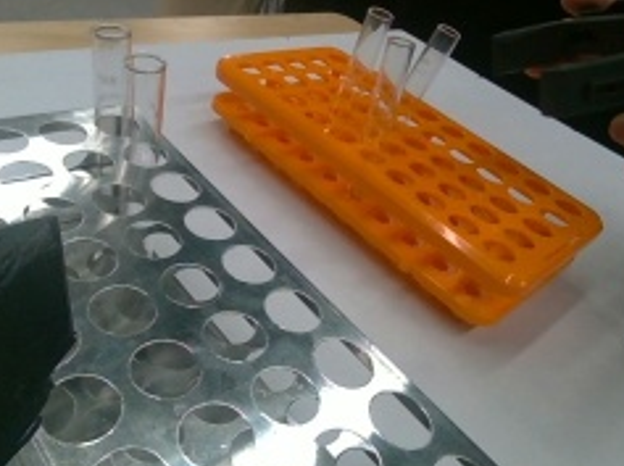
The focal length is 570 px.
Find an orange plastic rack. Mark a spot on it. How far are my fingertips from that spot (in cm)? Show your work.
Where the fingertips would meet: at (340, 236), depth ≈ 11.2 cm
Orange plastic rack: at (472, 225), depth ≈ 30.3 cm
Ahead = object depth - fingertip depth = 30.3 - 11.2 = 19.1 cm
Right of the fingertips ≈ 8.7 cm
Down from the fingertips ≈ -0.3 cm
Straight-line distance = sqrt(ahead^2 + right^2 + down^2) = sqrt(19.1^2 + 8.7^2 + (-0.3)^2) = 21.0 cm
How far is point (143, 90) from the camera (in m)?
0.205
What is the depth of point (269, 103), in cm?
35.7
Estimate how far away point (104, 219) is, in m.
0.191
